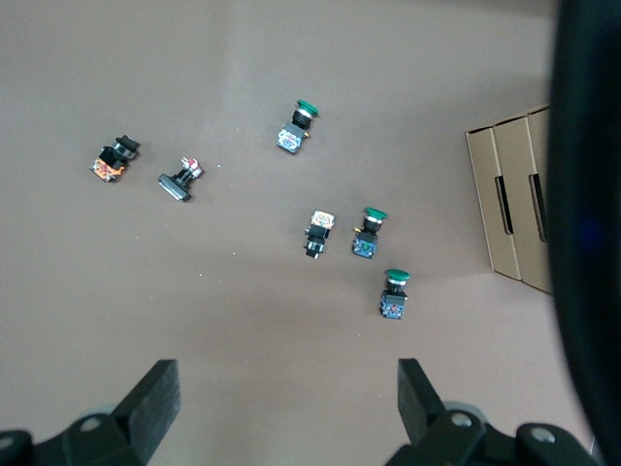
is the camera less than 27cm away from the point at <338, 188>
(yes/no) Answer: no
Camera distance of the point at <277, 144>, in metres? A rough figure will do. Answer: The depth is 0.59m.
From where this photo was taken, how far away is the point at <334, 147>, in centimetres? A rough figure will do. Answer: It's 61cm away.
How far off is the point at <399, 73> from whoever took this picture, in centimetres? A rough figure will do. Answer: Looks like 60cm.
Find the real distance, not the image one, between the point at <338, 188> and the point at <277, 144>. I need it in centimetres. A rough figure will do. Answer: approx 12cm
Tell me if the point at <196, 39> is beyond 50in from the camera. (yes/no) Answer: no
